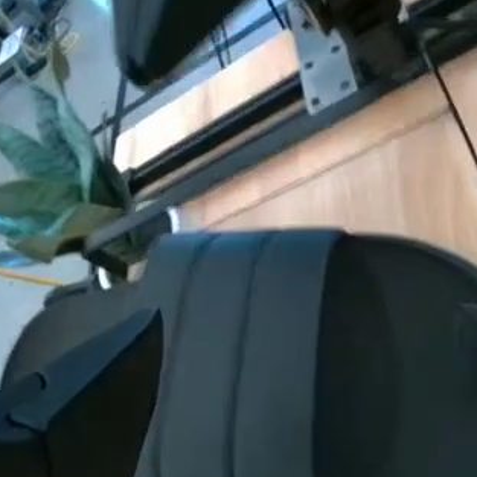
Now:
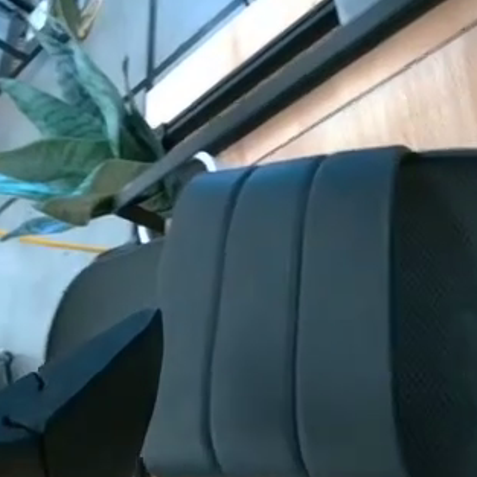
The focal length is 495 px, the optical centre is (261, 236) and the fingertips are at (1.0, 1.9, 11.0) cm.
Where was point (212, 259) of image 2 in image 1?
[174, 313]
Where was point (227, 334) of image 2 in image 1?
[182, 380]
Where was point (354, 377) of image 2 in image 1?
[283, 416]
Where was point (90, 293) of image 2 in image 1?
[55, 327]
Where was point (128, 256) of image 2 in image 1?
[93, 299]
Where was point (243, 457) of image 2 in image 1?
out of view
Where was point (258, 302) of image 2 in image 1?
[210, 355]
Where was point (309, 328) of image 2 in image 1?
[250, 381]
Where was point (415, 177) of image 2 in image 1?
[348, 256]
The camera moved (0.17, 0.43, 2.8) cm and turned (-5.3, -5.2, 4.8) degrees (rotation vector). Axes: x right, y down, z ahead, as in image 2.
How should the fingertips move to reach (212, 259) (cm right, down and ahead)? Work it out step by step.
In image 1: (174, 313)
Lens distortion: small
With the camera's turn undone = (174, 313) rotated by (5.3, 5.2, -4.8) degrees = (225, 271)
Disparity in x = 225 − 212 = 13 px
Pixels from centre = 225 − 261 = -36 px
Depth = (focal length × move right − pixels from centre × move ahead) ÷ disparity = (495 × 0.17 − (-36) × 2.8) ÷ 13 = (84.15 − (-100.8)) ÷ 13 = 184.95 ÷ 13 = 14.2 cm
Right of the camera = (x − centre x) × depth ÷ focal length = (212 − 261) × 14.2 ÷ 495 = -1.4 cm
Down from the camera = (y − centre y) × depth ÷ focal length = (259 − 236) × 14.2 ÷ 495 = 0.7 cm
Offset = (right, down, depth) − fingertips = (-1.4, 0.7, 14.2) − (1.0, 1.9, 11.0) = (-2.4, -1.2, 3.2) cm
Between the fingers? no
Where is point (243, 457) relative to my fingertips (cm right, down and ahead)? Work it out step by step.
In image 1: out of view, so can't triangulate
Depth by eye ≈ 13.1 cm
Right of the camera = (x − centre x) × depth ÷ focal length = (243 − 261) × 13.1 ÷ 495 = -0.5 cm
Down from the camera = (y − centre y) × depth ÷ focal length = (457 − 236) × 13.1 ÷ 495 = 5.8 cm
Offset = (right, down, depth) − fingertips = (-0.5, 5.8, 13.1) − (1.0, 1.9, 11.0) = (-1.5, 3.9, 2.1) cm
Between the fingers? no
